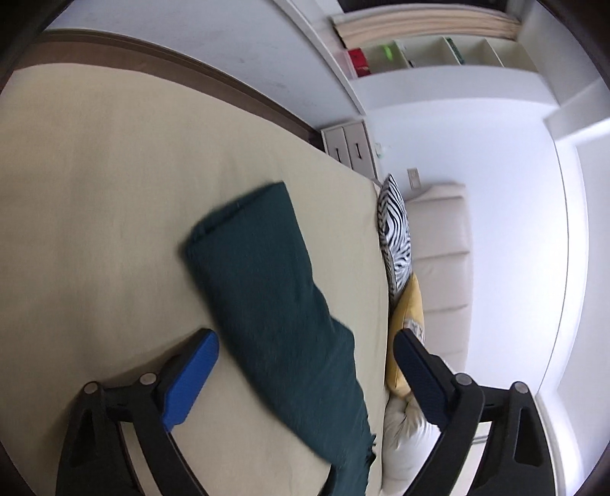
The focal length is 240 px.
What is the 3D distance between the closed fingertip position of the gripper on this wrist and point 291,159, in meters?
0.139

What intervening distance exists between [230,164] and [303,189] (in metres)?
0.097

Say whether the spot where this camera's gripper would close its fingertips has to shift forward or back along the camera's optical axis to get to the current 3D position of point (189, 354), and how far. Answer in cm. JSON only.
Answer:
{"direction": "back", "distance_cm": 4.8}

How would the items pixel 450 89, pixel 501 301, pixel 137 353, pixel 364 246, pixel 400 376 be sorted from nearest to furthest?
pixel 137 353
pixel 364 246
pixel 400 376
pixel 450 89
pixel 501 301

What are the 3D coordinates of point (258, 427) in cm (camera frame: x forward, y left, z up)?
(11.9, 3.0, -10.3)

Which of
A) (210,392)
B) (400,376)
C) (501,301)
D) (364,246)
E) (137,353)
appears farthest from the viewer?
(501,301)

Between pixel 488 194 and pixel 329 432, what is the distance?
6.727 feet

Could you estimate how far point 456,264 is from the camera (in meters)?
1.556

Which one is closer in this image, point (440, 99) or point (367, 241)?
point (367, 241)

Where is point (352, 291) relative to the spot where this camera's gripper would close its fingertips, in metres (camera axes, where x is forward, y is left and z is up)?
(0.194, -0.066, -0.004)

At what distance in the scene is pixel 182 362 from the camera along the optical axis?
0.077 m

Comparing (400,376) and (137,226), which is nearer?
(137,226)

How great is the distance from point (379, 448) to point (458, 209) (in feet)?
5.497

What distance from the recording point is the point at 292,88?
985mm

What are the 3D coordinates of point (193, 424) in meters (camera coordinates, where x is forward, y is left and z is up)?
(0.080, 0.051, -0.074)

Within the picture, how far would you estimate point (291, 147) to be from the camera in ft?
0.627

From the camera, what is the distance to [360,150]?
143.6cm

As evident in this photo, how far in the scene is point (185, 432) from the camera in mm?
75

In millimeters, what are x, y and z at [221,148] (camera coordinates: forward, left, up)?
(114, 47, 65)

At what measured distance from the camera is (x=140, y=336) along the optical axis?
0.230 feet

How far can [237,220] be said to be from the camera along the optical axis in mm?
118

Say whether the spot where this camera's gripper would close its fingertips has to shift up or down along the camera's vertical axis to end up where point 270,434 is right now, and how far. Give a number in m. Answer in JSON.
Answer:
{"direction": "down", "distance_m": 0.082}

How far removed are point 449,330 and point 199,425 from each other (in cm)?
207.4

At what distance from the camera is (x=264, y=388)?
0.127 metres

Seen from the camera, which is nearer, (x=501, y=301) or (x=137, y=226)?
(x=137, y=226)

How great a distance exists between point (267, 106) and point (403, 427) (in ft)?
5.546

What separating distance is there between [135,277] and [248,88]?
1232 millimetres
